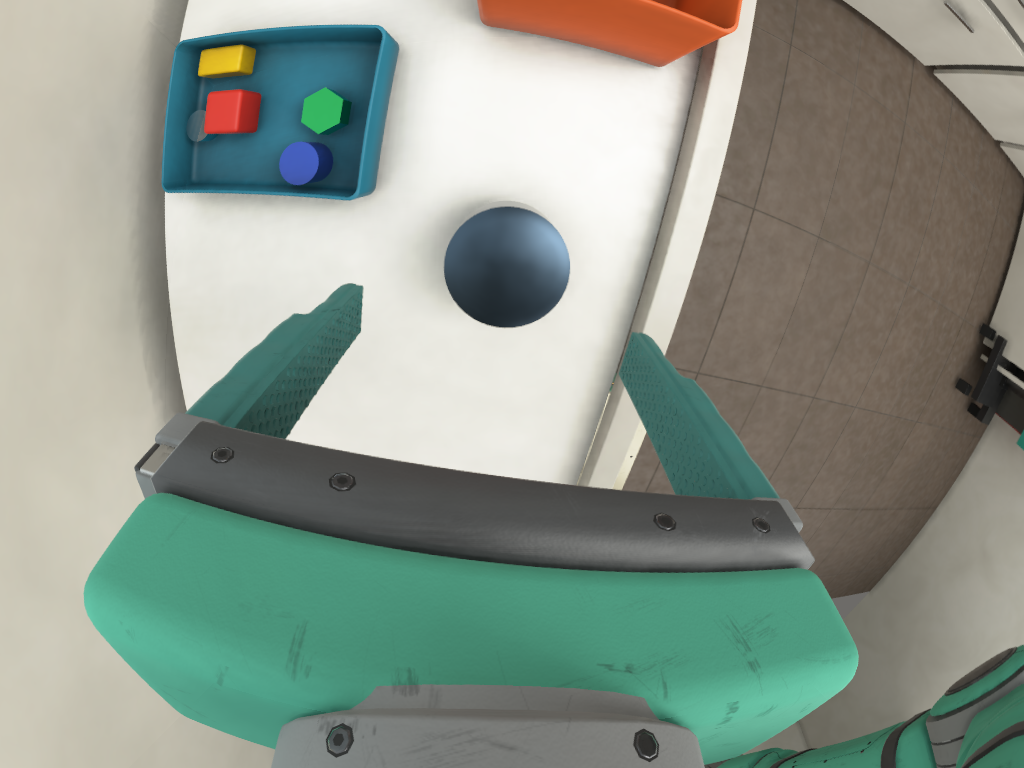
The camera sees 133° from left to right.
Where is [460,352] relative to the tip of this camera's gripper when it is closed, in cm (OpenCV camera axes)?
(-4.1, -0.4, 21.1)

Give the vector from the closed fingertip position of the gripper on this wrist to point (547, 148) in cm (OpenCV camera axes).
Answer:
(3.7, -17.0, 12.3)

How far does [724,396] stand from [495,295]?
1.45 metres

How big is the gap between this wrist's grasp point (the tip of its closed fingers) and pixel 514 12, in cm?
23.7

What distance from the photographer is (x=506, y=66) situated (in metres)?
0.29

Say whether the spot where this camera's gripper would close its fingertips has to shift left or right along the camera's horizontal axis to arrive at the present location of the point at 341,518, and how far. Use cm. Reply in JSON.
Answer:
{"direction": "left", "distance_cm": 1.9}

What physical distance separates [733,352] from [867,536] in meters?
1.93

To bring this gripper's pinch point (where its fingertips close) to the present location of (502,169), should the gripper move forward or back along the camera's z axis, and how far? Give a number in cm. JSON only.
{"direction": "forward", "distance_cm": 13.1}

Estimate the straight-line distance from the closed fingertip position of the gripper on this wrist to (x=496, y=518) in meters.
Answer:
0.14

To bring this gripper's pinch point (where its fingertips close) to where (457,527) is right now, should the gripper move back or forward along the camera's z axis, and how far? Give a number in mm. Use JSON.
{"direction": "back", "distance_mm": 139}

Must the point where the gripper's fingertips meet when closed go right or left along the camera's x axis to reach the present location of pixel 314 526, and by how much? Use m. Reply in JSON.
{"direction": "left", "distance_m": 0.023}

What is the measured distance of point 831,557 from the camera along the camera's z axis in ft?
6.90

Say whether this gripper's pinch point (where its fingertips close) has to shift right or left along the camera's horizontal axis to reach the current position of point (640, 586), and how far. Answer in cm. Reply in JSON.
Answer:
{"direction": "right", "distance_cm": 2.7}

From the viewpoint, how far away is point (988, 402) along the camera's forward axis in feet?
4.48

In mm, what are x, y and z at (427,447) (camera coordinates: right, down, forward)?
(-92, 69, 470)

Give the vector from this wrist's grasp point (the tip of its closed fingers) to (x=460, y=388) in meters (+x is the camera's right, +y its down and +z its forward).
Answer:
(-0.044, 0.030, 0.229)

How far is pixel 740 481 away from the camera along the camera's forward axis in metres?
0.11

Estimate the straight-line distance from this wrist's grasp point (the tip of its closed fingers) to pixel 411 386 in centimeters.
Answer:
24.7

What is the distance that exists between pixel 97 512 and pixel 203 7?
1.724 ft

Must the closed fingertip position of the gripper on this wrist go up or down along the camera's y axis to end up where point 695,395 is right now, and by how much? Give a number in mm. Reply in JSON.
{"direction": "down", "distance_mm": 30}
